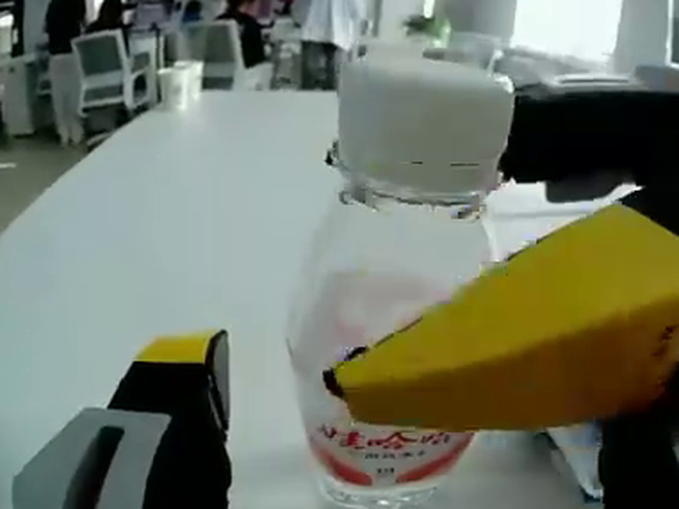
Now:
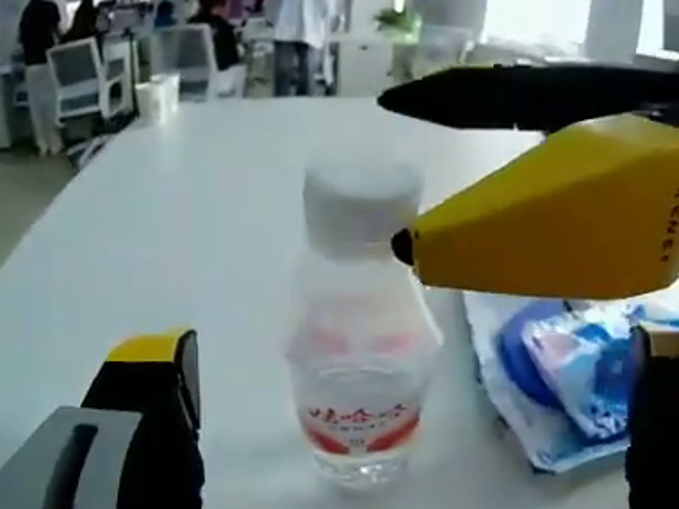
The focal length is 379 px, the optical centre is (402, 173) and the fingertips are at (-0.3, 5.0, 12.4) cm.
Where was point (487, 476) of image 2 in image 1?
[529, 503]
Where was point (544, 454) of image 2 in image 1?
[596, 481]
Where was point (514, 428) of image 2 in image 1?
[562, 448]
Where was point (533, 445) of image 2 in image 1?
[584, 470]
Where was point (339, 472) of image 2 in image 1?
[352, 502]
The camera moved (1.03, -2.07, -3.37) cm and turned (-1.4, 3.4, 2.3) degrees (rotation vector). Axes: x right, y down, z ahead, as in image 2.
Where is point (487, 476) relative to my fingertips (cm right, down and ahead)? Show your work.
In image 1: (529, 503)
Lens distortion: too large to triangulate
Estimated depth ≈ 16.2 cm
Right of the camera ≈ 4.8 cm
Down from the camera ≈ 17.4 cm
Offset = (right, down, depth) - fingertips = (4.8, 17.4, 16.2) - (-0.3, 5.0, 12.4) = (5.1, 12.4, 3.8) cm
Between the fingers? no
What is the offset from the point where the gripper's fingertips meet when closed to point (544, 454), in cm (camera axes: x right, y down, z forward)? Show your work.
In image 1: (596, 481)
Lens distortion: too large to triangulate
Estimated depth ≈ 15.8 cm
Right of the camera ≈ 7.9 cm
Down from the camera ≈ 15.8 cm
Offset = (right, down, depth) - fingertips = (7.9, 15.8, 15.8) - (-0.3, 5.0, 12.4) = (8.2, 10.8, 3.4) cm
Between the fingers? no
